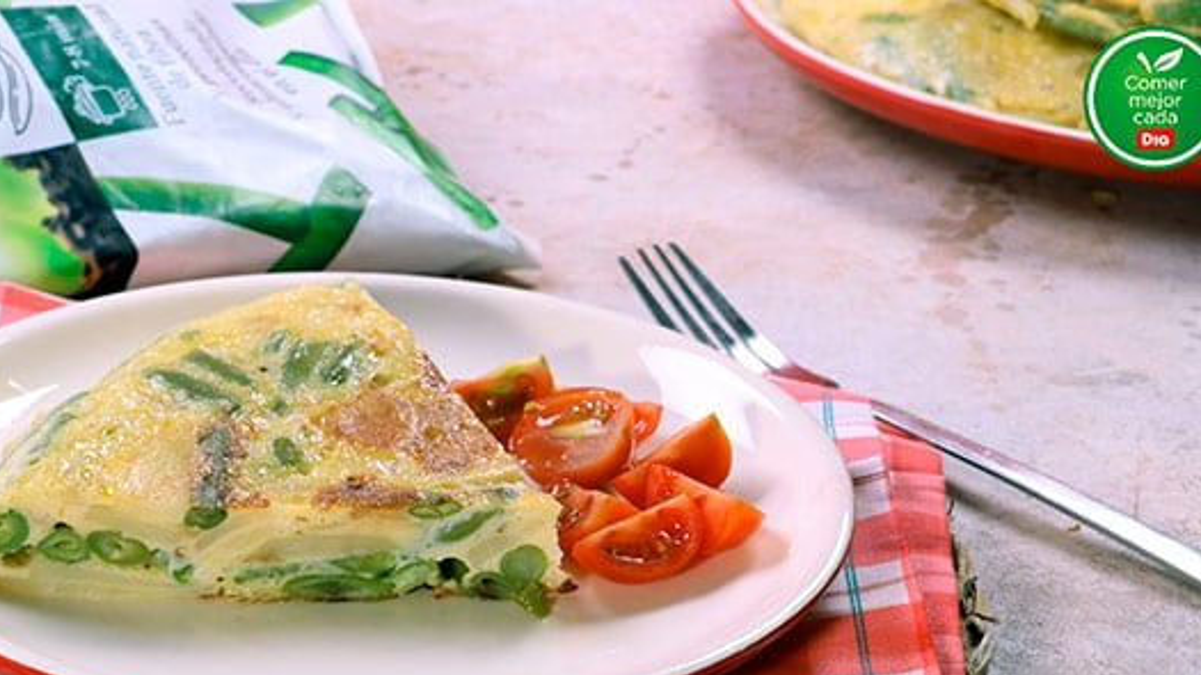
In the real scene, the slice of omelette at column 266, row 474 and the cherry tomato half at column 646, row 543 are separated by 99 mm, point to point.
The estimated depth of the cherry tomato half at column 646, row 543 from the camera is 741 mm.
Seen from the camera, the slice of omelette at column 266, row 474 lies at a depth of 739 mm.
